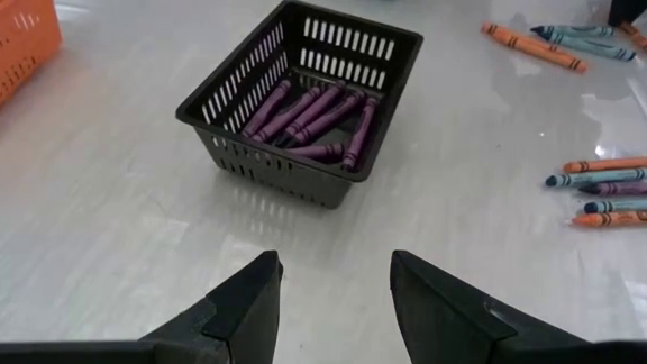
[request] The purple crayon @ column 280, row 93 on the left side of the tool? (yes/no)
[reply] Yes
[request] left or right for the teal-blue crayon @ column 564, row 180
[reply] Right
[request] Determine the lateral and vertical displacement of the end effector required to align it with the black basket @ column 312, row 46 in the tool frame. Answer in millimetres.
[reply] 3 mm left, then 75 mm up
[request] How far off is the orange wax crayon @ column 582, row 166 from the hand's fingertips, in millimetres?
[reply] 260 mm
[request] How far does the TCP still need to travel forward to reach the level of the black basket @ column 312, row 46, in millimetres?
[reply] 227 mm
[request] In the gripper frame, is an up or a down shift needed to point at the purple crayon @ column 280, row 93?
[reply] Up
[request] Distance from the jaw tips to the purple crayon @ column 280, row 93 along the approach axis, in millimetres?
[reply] 207 mm
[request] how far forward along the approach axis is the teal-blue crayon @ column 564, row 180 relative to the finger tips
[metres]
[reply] 0.155 m
